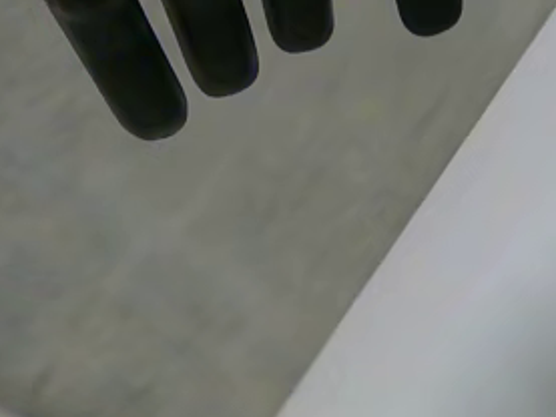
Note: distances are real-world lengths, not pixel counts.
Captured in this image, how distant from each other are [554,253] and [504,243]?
0.051 metres

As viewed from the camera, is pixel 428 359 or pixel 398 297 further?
pixel 398 297

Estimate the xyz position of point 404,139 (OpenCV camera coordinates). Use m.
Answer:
(0.083, -0.045, 0.511)

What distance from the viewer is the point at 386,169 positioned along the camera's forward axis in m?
0.512

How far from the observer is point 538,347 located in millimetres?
283

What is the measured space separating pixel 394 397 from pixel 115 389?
212 mm

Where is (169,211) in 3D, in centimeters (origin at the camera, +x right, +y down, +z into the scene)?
(-6.4, 0.2, 50.5)

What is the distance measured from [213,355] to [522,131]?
0.792 ft

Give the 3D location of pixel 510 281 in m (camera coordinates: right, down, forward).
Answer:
(0.102, 0.032, 0.333)

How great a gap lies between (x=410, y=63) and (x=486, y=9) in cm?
6.3

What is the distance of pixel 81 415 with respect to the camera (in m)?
0.514

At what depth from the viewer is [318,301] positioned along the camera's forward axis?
0.518m

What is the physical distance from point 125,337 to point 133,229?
0.224 ft

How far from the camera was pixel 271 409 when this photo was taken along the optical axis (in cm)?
52.3

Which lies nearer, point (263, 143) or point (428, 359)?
point (428, 359)

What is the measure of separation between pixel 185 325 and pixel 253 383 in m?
0.059

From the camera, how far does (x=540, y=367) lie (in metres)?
0.273

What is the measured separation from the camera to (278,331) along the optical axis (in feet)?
1.701

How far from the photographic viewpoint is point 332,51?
0.501 m

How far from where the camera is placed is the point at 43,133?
494 millimetres

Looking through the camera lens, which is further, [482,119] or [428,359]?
[482,119]
